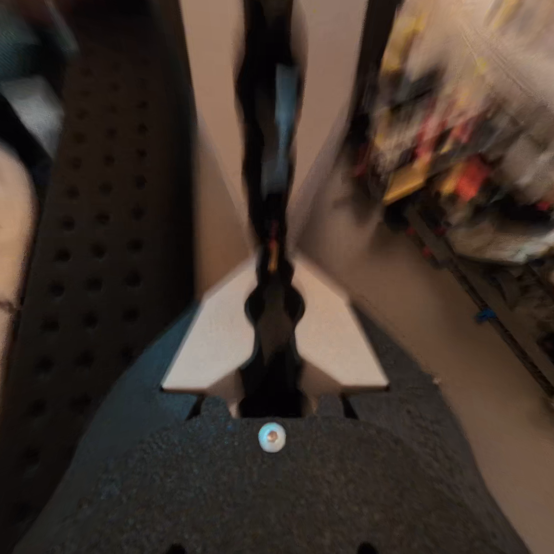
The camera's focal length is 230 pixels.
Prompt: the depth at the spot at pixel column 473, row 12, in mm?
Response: 204 millimetres.

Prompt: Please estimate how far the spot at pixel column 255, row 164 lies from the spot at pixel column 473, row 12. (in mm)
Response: 271 millimetres.

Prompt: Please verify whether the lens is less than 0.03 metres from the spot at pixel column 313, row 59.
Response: No.

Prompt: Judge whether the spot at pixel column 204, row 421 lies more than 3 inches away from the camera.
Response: No.

